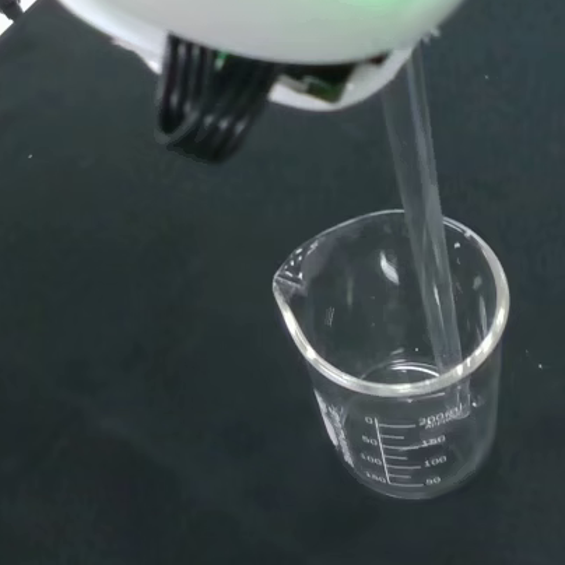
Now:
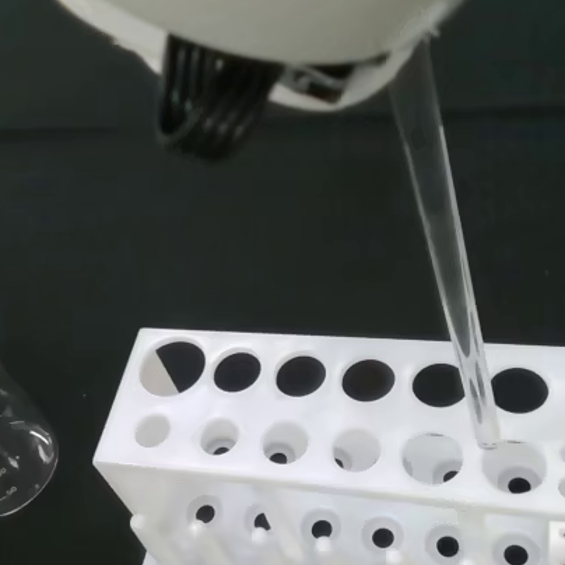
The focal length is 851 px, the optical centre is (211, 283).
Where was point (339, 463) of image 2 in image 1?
out of view
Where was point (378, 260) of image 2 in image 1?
out of view
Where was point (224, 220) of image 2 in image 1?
out of view
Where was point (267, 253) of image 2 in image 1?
out of view
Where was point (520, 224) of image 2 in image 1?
out of view
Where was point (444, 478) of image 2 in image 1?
out of view
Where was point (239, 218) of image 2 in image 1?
out of view
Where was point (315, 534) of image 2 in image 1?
out of view
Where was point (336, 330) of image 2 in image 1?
out of view
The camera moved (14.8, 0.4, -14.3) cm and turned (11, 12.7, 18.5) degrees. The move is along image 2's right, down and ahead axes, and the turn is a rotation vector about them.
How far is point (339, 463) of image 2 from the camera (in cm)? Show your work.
In image 1: out of view, so can't triangulate
Estimated depth ≈ 35.0 cm
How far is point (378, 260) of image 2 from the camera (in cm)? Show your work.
In image 1: out of view, so can't triangulate
Estimated depth ≈ 51.7 cm
